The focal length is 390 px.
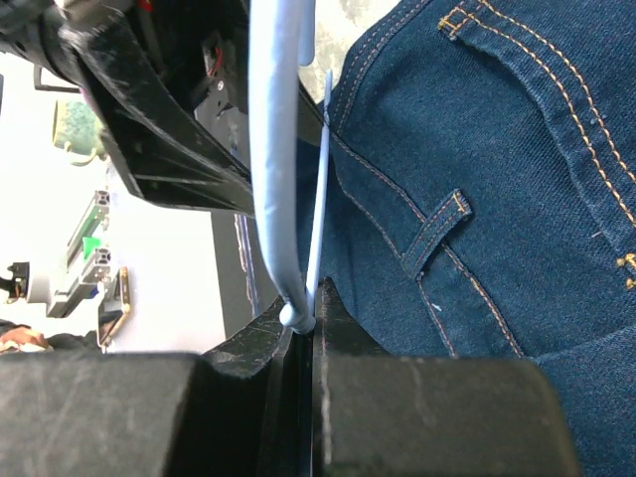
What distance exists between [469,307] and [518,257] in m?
0.040

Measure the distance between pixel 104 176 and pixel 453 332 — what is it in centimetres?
79.5

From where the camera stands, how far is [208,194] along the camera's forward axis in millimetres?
213

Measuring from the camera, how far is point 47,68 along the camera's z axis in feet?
0.643

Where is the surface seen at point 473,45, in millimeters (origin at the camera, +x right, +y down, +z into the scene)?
(57, -74, 149)

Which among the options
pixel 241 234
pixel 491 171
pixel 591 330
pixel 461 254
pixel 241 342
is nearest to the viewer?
pixel 241 342

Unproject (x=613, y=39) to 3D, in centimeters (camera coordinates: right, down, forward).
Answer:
(9.0, -6.2, 12.1)

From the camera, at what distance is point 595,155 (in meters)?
0.118

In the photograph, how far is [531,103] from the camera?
132mm

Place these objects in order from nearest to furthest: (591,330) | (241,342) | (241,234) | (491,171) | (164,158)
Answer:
(241,342) < (591,330) < (491,171) < (164,158) < (241,234)

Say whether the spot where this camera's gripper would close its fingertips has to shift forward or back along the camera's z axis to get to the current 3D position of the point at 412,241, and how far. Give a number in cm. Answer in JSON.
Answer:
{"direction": "forward", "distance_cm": 4.2}

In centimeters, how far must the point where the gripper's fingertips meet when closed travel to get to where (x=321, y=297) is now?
3.2

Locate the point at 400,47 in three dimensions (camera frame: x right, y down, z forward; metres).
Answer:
(0.033, -0.084, 0.172)

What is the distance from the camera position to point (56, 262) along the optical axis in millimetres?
879

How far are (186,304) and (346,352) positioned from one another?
1.305 feet

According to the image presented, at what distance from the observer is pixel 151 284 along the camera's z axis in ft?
1.730

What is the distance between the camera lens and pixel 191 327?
0.424 metres

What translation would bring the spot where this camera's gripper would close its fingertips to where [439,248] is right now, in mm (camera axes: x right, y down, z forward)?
(58, -13, 31)

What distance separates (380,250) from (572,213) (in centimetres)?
12.0

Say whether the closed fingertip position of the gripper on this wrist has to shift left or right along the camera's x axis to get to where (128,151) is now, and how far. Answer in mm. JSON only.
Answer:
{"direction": "left", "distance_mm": 88}

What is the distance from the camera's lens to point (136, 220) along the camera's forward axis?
0.601m

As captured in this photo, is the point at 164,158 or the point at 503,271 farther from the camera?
the point at 164,158

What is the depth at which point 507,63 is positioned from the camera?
0.135 m

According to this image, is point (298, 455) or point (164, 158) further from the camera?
point (164, 158)

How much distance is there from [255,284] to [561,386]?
25.2 centimetres

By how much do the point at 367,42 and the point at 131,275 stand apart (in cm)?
54.1

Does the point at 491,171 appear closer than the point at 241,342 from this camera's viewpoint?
No
